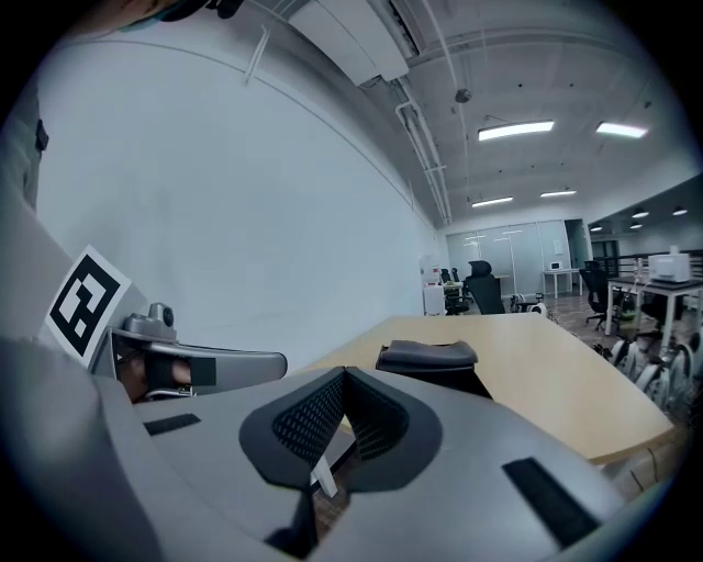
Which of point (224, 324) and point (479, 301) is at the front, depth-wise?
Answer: point (224, 324)
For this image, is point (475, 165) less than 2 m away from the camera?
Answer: no
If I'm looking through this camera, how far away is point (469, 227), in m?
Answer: 3.78 m
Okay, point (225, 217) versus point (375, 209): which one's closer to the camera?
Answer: point (225, 217)
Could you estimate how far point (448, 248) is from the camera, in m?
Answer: 4.15 m
